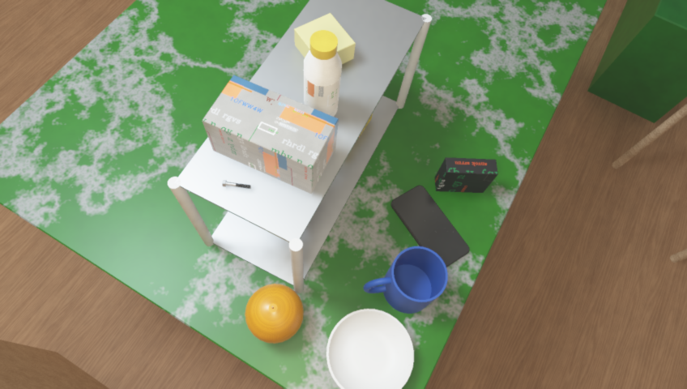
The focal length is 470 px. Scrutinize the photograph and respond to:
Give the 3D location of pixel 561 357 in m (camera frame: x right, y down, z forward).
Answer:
(0.681, 0.509, 1.474)

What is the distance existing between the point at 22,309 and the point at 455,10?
1.471m

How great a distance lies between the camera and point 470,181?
0.785 meters

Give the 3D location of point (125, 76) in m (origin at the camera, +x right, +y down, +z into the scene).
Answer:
(-0.404, -0.218, 0.876)

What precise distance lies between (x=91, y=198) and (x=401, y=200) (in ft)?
1.676

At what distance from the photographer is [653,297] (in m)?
1.575

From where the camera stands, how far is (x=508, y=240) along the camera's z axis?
1623 mm

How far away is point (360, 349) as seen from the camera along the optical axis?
0.703 m

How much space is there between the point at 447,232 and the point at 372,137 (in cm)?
21.7

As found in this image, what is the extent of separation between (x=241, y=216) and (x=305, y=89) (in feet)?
0.553

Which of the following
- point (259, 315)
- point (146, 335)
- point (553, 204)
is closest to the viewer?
point (259, 315)

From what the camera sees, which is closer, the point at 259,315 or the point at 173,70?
the point at 259,315

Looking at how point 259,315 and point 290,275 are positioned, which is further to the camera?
point 290,275

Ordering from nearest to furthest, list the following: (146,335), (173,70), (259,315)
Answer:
(259,315), (173,70), (146,335)

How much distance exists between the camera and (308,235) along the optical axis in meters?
0.769

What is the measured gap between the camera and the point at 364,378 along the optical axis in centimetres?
68.6

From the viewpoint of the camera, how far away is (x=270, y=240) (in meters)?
0.761

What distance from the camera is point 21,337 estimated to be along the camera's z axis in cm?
138.9

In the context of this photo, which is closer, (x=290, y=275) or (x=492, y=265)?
(x=290, y=275)

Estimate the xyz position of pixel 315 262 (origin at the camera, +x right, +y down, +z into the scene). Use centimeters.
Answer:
(-4.5, 10.9, 75.6)

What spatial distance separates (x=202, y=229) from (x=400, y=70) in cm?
49.3

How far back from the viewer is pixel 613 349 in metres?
1.495

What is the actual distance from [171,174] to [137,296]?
0.821 metres
